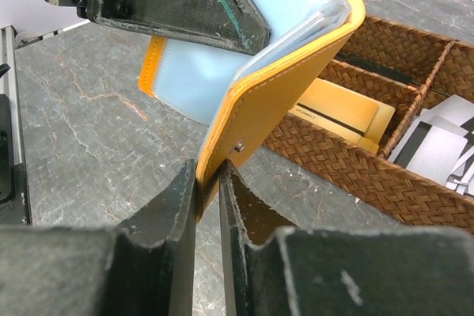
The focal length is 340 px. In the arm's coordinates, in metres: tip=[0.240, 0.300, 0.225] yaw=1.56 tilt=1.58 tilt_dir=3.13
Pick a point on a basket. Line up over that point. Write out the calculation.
Basket: pixel (449, 68)
Spot straight below the gripper: (236, 294)
Error right in the picture ≈ 0.261 m
Error up in the picture ≈ 0.224 m
Picture right, in the arm's axes = (cos(yaw), sin(yaw)) = (cos(1.56), sin(1.56)) = (0.011, 1.000)
Picture up, in the arm's axes = (-sin(yaw), cos(yaw)) = (-1.000, 0.011)
Move = error right · picture right + error up · picture up = 0.261 · (0.011, 1.000) + 0.224 · (-1.000, 0.011) = (-0.221, 0.263) m
Goal = tip + move = (0.240, 0.300) + (-0.221, 0.263) = (0.019, 0.563) m
Distance to move = √((-0.221)² + 0.263²) = 0.344 m
Lined up already (within 0.02 m)? 0.344 ≥ 0.02, so no
